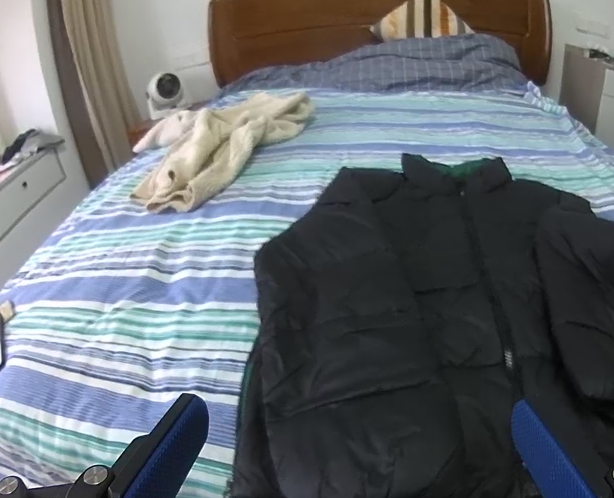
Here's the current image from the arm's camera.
Query: Find the depth of the surface at 286,339. Reply in plain English.
Result: The surface at 286,339 sits about 33.6cm away.
Query: Which is the closer of the two, the surface at 131,372 or the surface at 254,403? Reply in plain English.
Result: The surface at 254,403.
Query: Can you tell me which is farther away, the surface at 237,412 or the surface at 485,172? Reply in plain English.
Result: The surface at 485,172 is deeper.
